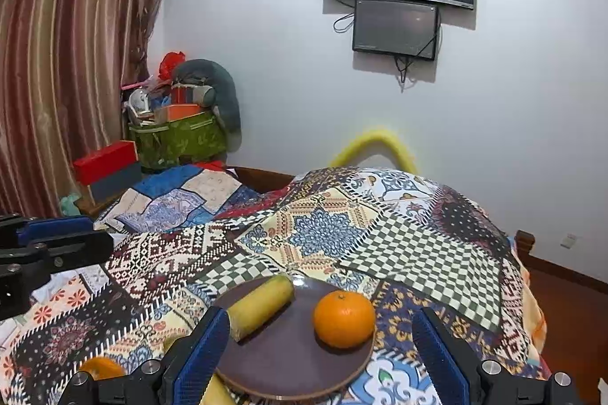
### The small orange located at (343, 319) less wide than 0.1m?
yes

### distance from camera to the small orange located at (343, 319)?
In this image, the depth of the small orange located at (343, 319) is roughly 0.269m.

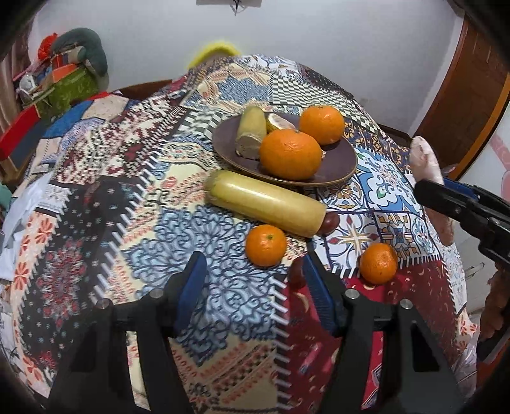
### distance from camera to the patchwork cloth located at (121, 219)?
In this image, the depth of the patchwork cloth located at (121, 219) is roughly 0.148m.

